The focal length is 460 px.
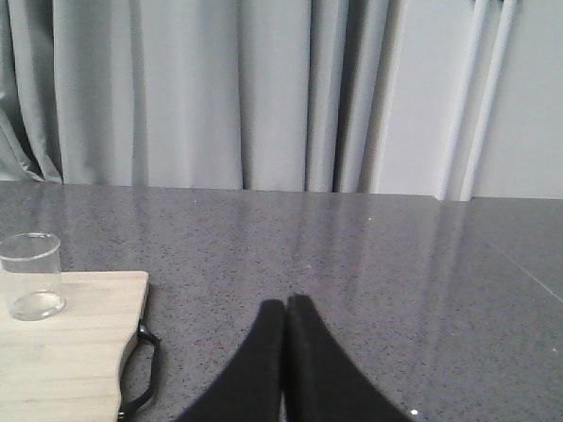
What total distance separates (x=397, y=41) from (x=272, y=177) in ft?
1.001

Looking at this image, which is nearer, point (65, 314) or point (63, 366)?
point (63, 366)

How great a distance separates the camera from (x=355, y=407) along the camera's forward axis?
70mm

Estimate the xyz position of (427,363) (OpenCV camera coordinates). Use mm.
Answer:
(129, 135, 411)

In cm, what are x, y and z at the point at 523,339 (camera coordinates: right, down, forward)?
(23.8, 12.6, 45.6)

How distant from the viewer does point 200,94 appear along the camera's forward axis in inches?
29.17

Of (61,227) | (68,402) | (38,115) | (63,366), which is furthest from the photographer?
(38,115)

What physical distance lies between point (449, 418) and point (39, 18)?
721mm

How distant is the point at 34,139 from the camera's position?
72.9 cm

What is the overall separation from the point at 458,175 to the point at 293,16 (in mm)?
402

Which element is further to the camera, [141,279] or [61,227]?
[61,227]

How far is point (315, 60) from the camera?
74.9cm

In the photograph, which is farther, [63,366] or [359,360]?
[359,360]

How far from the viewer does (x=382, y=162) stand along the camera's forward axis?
0.823 metres

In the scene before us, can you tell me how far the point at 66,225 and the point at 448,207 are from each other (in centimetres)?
60.1

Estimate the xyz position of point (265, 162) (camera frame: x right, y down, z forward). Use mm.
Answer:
(-27, -84, 807)

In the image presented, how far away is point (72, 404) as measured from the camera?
1.042 feet

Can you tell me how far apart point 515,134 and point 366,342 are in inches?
22.87

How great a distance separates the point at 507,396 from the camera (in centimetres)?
38.1

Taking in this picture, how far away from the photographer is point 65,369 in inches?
13.71

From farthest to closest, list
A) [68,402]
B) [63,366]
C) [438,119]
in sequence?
[438,119] → [63,366] → [68,402]

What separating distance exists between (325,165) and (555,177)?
0.442 m

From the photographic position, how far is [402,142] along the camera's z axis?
0.812 metres
